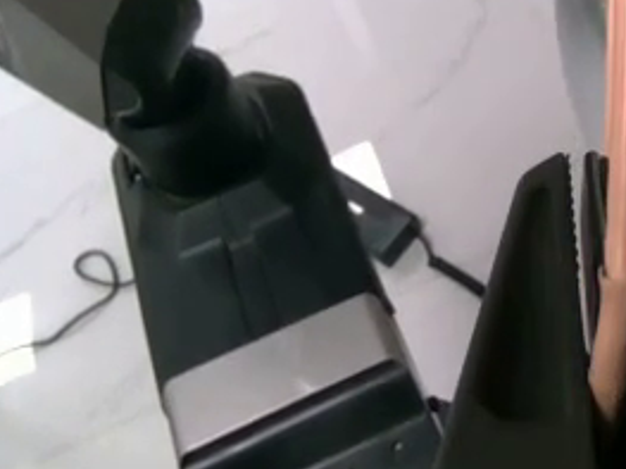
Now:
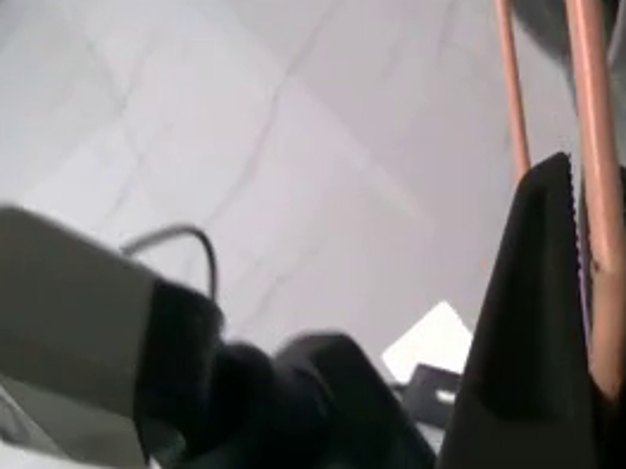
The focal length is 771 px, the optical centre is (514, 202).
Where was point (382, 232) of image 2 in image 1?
[335, 39]
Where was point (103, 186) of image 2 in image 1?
out of view
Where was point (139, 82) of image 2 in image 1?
out of view
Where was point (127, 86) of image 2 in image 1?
out of view
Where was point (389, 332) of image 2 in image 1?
hidden
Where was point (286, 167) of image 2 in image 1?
out of view
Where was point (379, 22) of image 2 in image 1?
out of view
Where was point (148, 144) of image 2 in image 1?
out of view
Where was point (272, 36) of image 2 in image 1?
out of view
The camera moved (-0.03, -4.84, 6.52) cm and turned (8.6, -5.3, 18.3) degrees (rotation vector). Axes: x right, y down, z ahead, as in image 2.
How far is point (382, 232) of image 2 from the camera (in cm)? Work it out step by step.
Match in image 1: (335, 39)
Lens distortion: small
Corrected for the turn = (335, 39) rotated by (-8.6, 5.3, -18.3) degrees = (387, 208)
Shift in y = 208 - 232 = -24 px
Pixels from centre = 208 - 202 = 6 px
Depth = (focal length × move down - pixels from centre × move ahead) / shift = (771 × (-4.84) - 6 × 6.52) / (-24) = (-3731.64 - 39.12) / (-24) = -3770.76 / (-24) = 157.1 cm
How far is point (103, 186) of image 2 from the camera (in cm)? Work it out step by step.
Match in image 1: out of view, so can't triangulate
Depth by eye ≈ 207.4 cm
